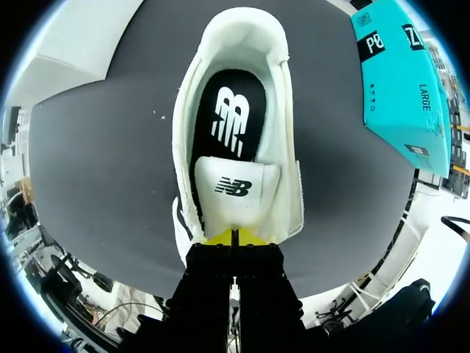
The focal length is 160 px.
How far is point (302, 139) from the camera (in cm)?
18.2
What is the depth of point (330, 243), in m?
0.23
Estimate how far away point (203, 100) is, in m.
0.12
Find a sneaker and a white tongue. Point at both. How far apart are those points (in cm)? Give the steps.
Sneaker: at (237, 168), depth ~ 10.5 cm
White tongue: at (236, 189), depth ~ 10.7 cm
Offset across the image ~ 1.4 cm
Depth offset = 10.7 - 10.5 = 0.2 cm
Total distance = sqrt(offset across the image**2 + depth offset**2) = sqrt(1.4**2 + 0.2**2) = 1.4 cm
